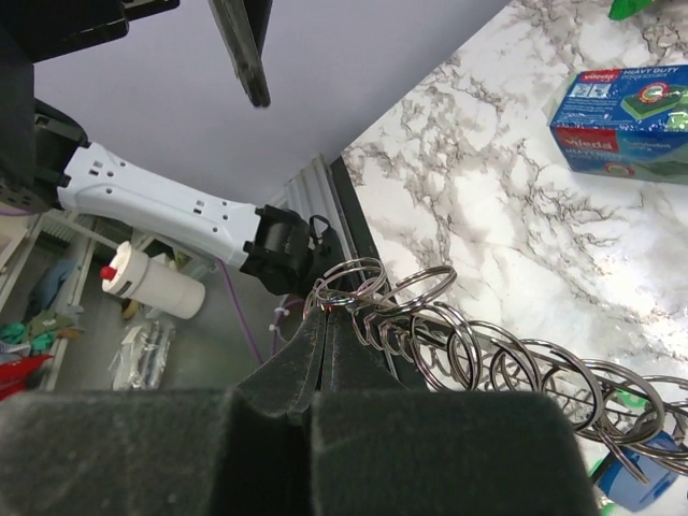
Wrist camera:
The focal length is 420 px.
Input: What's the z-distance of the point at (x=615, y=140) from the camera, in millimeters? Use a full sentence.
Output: The distance from the camera to the point at (x=615, y=140) is 341 mm.
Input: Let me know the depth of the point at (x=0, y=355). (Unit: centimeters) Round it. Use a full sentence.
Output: In this image, the depth of the point at (x=0, y=355) is roughly 181 cm.
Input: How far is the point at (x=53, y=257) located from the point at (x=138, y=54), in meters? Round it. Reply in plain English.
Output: Straight-line distance, the point at (x=53, y=257) to the point at (x=138, y=54): 2.48 m.
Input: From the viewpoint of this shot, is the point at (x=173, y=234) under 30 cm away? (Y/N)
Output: N.
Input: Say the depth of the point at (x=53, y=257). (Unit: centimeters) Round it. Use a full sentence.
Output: The estimated depth of the point at (x=53, y=257) from the camera is 254 cm.
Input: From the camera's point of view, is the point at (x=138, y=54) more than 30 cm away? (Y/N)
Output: Y.
